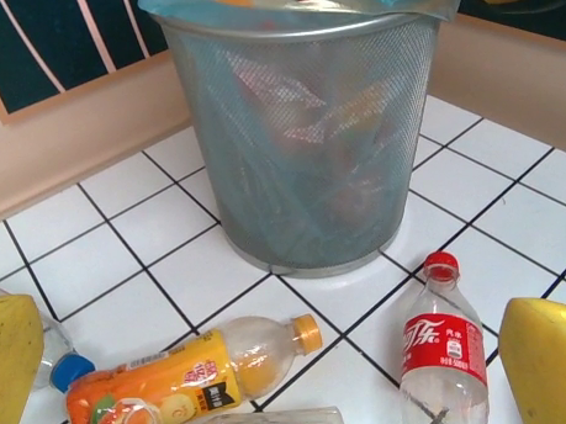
### Which way would a fan aimed from the orange bottle at column 236, row 362 at the pink Chinese-printed bottle at column 444, row 365 push the air, right or left as seen by the camera?
right

### If I poke the right side of the pink Chinese-printed bottle at column 444, row 365, as seen in the image, does it move closer to the orange bottle at column 236, row 362?
yes

